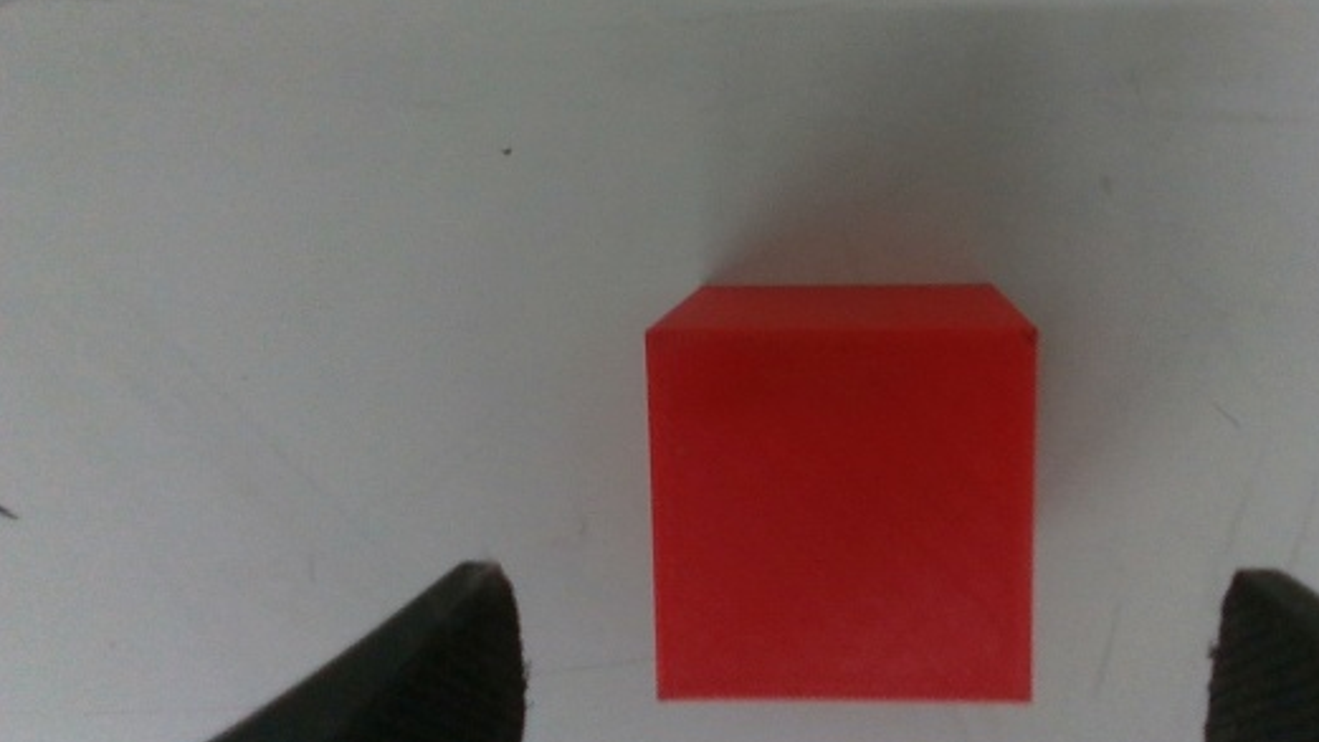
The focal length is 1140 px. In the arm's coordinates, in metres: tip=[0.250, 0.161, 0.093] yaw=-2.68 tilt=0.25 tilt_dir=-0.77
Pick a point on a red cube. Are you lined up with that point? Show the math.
Red cube: at (844, 492)
Going straight down, the gripper lands at: (877, 558)
Error right in the picture ≈ -0.005 m
Error up in the picture ≈ 0.008 m
Picture right, in the arm's axes = (cos(yaw), sin(yaw)) = (cos(-2.68), sin(-2.68)) = (-0.895, -0.445)
Picture up, in the arm's axes = (-sin(yaw), cos(yaw)) = (0.445, -0.895)
Move = error right × picture right + error up × picture up = -0.005 × (-0.895, -0.445) + 0.008 × (0.445, -0.895) = (0.008, -0.005) m
New position = tip + move = (0.250, 0.161) + (0.008, -0.005) = (0.258, 0.156) m
Distance to move = √(0.008² + (-0.005)²) = 0.009 m
Lined up (within 0.02 m)? 0.009 < 0.02, so yes
